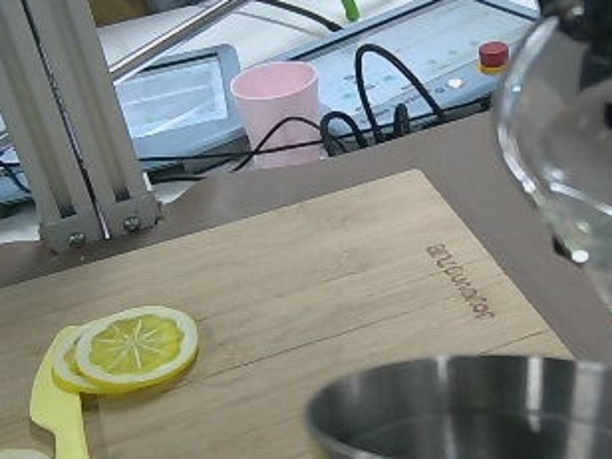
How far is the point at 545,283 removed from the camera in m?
0.477

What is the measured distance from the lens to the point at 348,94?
87.8cm

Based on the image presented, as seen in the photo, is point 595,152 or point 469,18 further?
point 469,18

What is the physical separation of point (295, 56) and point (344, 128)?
256mm

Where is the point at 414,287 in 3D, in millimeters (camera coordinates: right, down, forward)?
(55, 30, 470)

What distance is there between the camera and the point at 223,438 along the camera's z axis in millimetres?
404

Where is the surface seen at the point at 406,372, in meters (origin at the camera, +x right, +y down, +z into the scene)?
(0.014, 0.020, 0.131)

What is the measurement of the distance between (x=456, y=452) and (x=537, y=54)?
0.218ft

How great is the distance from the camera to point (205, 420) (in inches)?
16.35

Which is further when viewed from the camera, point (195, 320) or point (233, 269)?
point (233, 269)

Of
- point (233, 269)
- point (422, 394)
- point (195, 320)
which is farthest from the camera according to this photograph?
point (233, 269)

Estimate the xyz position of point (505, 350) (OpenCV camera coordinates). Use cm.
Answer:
(9.2, 5.6, 41.8)

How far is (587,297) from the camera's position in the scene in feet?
1.516

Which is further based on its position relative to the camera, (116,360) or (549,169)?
(116,360)

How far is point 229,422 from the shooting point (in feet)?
1.350

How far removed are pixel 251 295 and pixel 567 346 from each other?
6.46 inches

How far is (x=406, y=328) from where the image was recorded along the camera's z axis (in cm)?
44.3

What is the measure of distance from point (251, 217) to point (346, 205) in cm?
5.7

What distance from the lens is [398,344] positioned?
0.434m

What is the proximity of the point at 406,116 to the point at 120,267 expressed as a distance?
0.969 ft

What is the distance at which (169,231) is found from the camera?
573mm

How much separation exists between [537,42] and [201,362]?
32.6 centimetres

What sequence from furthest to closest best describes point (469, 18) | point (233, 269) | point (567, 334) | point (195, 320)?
point (469, 18) > point (233, 269) > point (195, 320) > point (567, 334)
